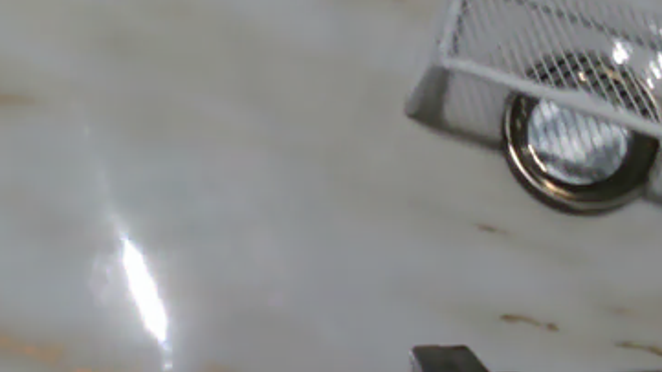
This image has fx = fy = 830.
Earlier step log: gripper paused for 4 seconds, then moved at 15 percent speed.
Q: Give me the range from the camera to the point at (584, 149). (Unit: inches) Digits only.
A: 12.4
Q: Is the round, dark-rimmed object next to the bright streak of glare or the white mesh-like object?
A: Mesh
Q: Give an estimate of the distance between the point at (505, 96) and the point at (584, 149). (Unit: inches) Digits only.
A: 1.4
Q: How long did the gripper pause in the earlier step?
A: 4 seconds
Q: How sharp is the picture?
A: The picture is rather blurry and soft, with little fine detail.
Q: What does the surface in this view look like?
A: It is a glossy, pale, marble-like surface with some brownish streaks.
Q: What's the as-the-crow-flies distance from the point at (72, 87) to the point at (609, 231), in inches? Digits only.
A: 8.1
